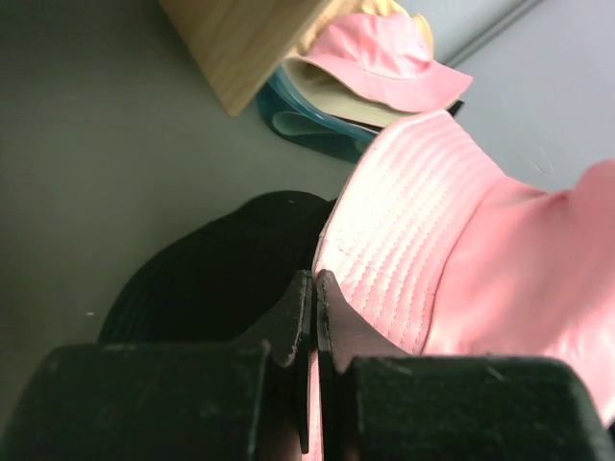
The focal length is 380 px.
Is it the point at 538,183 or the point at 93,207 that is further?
the point at 538,183

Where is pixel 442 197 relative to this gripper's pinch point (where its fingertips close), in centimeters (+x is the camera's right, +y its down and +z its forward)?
(6.9, -3.7, 5.3)

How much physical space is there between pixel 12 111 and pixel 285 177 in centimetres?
28.0

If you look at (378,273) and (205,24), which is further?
(205,24)

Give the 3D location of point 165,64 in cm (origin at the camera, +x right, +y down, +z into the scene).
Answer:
(-17.0, -19.3, 43.1)

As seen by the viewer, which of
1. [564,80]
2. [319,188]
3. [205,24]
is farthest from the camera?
[564,80]

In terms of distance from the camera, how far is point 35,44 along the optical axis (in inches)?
13.66

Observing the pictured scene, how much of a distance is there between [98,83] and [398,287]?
14.38 inches

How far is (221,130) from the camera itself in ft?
1.47

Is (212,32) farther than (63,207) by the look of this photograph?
Yes

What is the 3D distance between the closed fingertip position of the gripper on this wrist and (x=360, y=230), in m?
0.04

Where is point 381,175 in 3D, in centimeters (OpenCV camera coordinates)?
(3.3, -2.7, 18.3)

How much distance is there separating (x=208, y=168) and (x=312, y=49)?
266 millimetres

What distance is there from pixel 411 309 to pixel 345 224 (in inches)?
2.10

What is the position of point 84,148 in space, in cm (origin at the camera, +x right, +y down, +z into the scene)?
(-20.9, -7.6, 34.0)

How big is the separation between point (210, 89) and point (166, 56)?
0.06 metres

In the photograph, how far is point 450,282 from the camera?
191 mm

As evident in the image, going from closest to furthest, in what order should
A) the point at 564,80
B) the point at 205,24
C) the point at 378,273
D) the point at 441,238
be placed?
the point at 378,273 < the point at 441,238 < the point at 205,24 < the point at 564,80

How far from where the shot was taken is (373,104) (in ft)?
1.67

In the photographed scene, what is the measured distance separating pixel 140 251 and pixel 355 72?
0.35 m

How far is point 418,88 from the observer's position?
55.7cm

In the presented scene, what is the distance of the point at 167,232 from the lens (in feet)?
1.18

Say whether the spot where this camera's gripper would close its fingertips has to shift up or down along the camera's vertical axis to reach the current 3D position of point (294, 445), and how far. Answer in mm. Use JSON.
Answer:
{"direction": "down", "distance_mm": 24}

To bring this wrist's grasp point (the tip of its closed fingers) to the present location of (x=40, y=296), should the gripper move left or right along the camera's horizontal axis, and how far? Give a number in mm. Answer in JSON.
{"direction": "left", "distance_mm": 205}

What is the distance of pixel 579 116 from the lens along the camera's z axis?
73.0cm

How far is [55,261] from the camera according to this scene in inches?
11.54

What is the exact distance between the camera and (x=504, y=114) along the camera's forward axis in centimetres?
83.6
